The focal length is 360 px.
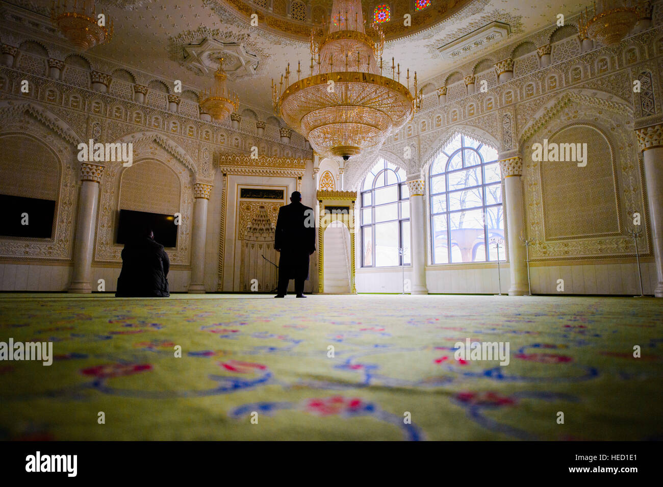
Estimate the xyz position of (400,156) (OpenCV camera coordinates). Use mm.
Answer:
(1809, -2283, 9430)

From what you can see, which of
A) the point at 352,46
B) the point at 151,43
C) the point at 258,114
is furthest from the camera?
the point at 258,114

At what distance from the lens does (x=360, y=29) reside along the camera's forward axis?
18.4 feet

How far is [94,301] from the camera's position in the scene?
324cm

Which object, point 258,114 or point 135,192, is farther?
point 258,114

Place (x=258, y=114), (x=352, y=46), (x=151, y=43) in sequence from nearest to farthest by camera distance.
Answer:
1. (x=352, y=46)
2. (x=151, y=43)
3. (x=258, y=114)

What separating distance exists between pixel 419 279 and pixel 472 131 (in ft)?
11.7

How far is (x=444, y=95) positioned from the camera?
8.66 meters

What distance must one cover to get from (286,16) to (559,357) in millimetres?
8334

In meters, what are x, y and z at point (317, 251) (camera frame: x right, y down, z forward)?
(-0.33, 0.19, 8.59)

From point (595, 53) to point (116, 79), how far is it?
379 inches

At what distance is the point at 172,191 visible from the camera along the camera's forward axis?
8.56m

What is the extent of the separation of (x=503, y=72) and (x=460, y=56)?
1051mm

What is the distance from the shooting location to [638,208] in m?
5.85

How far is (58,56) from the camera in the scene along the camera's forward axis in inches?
287

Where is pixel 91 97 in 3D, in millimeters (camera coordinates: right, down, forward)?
(-5090, -3105, 7641)

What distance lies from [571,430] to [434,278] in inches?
332

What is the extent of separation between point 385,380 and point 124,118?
922 centimetres

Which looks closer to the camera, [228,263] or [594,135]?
[594,135]

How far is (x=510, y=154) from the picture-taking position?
24.0ft

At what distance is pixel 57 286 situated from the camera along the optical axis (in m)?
6.98

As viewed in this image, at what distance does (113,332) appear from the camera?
1.17m
